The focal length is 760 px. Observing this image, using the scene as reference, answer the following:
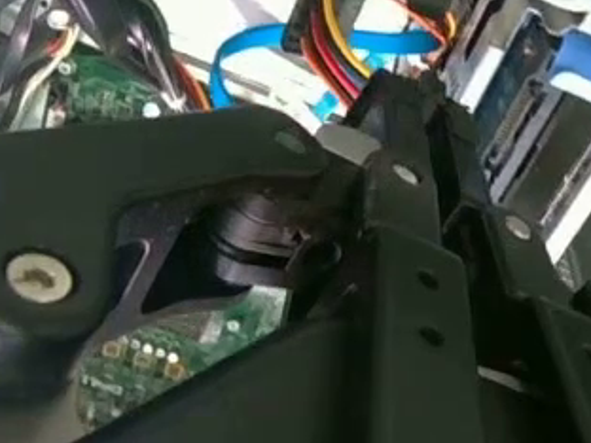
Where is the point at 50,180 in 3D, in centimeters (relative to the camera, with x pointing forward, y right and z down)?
(8.3, -2.6, -0.4)

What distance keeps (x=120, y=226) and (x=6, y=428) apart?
25mm

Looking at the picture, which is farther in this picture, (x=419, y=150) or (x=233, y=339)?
(x=233, y=339)

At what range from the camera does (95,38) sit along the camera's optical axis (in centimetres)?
23.1

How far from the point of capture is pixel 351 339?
8.5 centimetres

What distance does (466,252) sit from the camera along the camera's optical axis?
126 millimetres

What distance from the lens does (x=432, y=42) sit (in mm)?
230

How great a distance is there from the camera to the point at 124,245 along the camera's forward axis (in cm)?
8.9

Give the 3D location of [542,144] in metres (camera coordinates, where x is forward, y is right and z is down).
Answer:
(0.183, 0.062, -0.019)

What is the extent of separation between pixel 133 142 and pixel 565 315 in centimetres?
6.0

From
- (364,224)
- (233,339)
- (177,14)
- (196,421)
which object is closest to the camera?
(196,421)

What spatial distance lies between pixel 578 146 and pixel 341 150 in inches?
3.44

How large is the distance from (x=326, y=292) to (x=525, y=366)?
0.093 ft

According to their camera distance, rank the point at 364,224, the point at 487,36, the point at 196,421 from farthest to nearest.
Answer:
the point at 487,36 > the point at 364,224 > the point at 196,421

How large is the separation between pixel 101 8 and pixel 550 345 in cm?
17.3

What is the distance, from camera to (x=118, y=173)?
0.089 metres

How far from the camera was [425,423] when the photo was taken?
0.229 ft

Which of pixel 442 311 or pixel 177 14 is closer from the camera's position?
pixel 442 311

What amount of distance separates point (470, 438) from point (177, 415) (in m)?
0.027

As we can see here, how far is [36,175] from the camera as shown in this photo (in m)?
0.083

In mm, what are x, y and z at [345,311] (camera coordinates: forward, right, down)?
(91, 6, 11)

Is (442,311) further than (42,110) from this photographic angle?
No

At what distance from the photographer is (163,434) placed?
0.221ft
